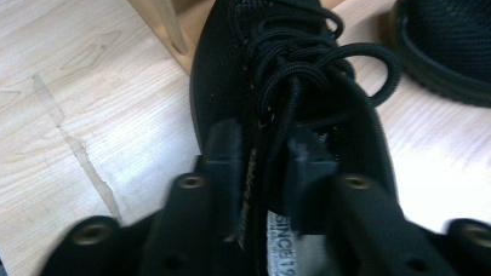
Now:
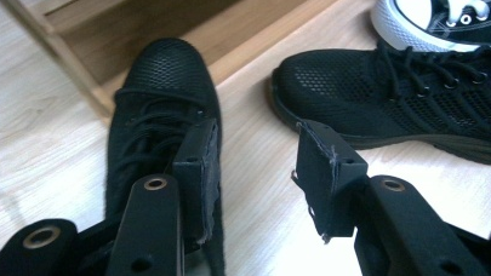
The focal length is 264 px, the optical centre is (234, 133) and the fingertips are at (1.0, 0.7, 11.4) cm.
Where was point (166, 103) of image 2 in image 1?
[287, 23]
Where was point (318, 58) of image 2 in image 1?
out of view
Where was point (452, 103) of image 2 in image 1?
out of view
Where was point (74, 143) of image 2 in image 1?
[144, 84]
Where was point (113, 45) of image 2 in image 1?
out of view
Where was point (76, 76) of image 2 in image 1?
[144, 8]
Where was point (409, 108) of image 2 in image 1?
out of view
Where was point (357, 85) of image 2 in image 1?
out of view
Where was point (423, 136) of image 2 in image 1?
out of view
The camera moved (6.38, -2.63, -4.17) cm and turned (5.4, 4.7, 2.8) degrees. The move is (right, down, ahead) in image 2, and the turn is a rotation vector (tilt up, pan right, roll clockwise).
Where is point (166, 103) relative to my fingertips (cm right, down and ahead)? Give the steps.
Same point in image 1: (287, 23)
Lens distortion: small
Without the rotation = (287, 23) rotated by (-5.4, -4.7, -2.8) degrees = (259, 50)
Shift in x = 259 − 166 = 93 px
Pixels from centre = 259 − 234 = 25 px
Depth = (focal length × move right − pixels from centre × move ahead) / shift = (264 × 6.38 − 25 × (-4.17)) / 93 = (1684.32 − (-104.25)) / 93 = 1788.57 / 93 = 19.2 cm
Right of the camera = (x − centre x) × depth / focal length = (166 − 234) × 19.2 / 264 = -4.9 cm
Down from the camera = (y − centre y) × depth / focal length = (103 − 133) × 19.2 / 264 = -2.2 cm
Offset = (right, down, depth) − fingertips = (-4.9, -2.2, 19.2) − (1.0, 0.7, 11.4) = (-5.9, -2.9, 7.8) cm
Between the fingers? no
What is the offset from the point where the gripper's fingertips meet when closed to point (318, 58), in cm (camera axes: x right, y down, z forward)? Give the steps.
Same point in image 1: out of view, so can't triangulate
Depth ≈ 24.2 cm
Right of the camera = (x − centre x) × depth / focal length = (318 − 234) × 24.2 / 264 = 7.7 cm
Down from the camera = (y − centre y) × depth / focal length = (58 − 133) × 24.2 / 264 = -6.9 cm
Offset = (right, down, depth) − fingertips = (7.7, -6.9, 24.2) − (1.0, 0.7, 11.4) = (6.7, -7.6, 12.8) cm
Between the fingers? no
